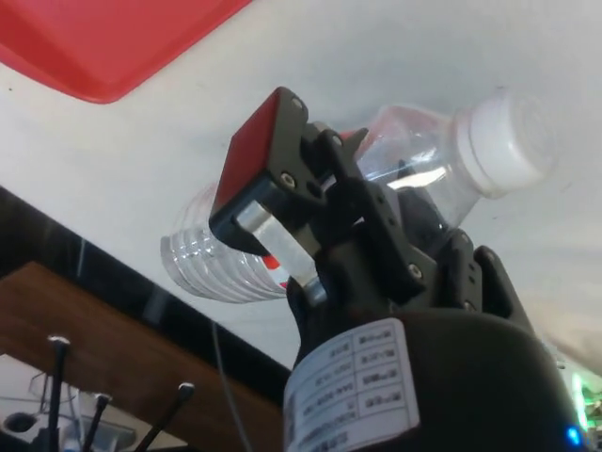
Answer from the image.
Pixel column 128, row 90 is 1.6 cm above the table.
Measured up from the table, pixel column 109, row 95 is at 1.5 cm.
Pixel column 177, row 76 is 0.0 cm above the table.
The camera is 38.1 cm above the table.
